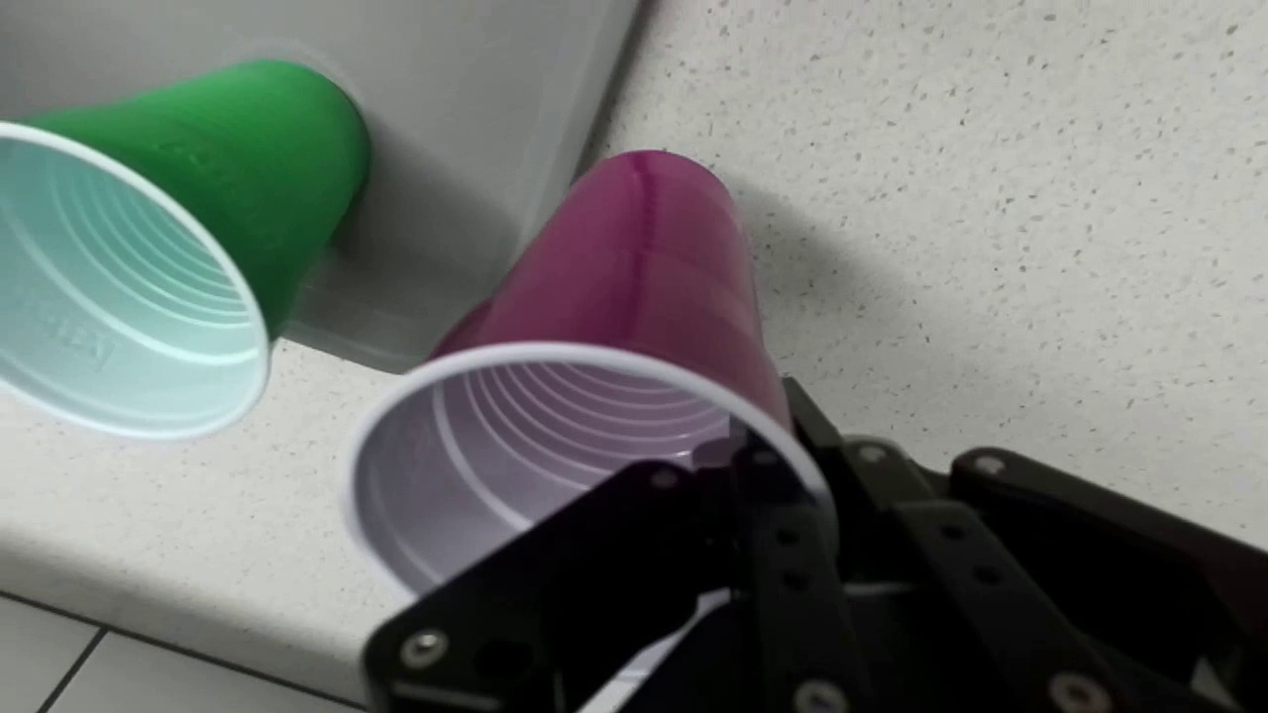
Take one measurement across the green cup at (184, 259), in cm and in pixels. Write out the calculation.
Real span: about 10.3 cm
Opposite edges: (184, 82), (184, 437)
Span in the image = 437 - 82 = 355 px
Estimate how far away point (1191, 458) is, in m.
0.336
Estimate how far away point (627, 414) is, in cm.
21.2
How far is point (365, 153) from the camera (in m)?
0.273
